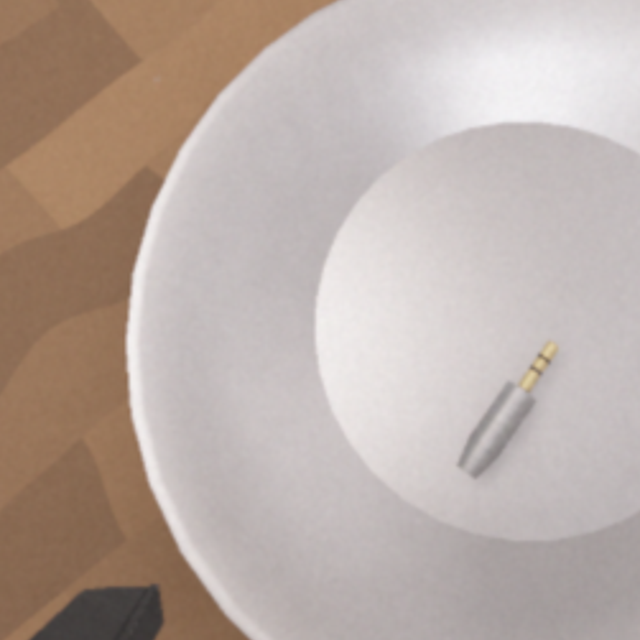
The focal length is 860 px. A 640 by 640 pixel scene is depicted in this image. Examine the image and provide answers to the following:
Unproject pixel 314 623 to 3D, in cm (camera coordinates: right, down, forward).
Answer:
(0.0, 6.4, 19.4)

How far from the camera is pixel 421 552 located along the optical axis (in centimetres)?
20.2

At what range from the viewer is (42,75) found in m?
0.251

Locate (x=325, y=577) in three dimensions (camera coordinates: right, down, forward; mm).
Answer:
(2, 56, 199)

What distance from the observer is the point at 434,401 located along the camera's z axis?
21.1cm

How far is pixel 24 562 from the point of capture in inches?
8.92

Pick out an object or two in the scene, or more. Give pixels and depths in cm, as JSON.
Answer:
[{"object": "plate", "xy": [442, 279], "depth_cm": 21.6}, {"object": "plug", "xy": [503, 416], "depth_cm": 19.9}]

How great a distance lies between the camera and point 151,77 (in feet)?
0.806

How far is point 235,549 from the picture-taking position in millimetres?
199

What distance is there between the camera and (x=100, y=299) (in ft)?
0.773

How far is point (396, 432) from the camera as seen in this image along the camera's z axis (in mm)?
212
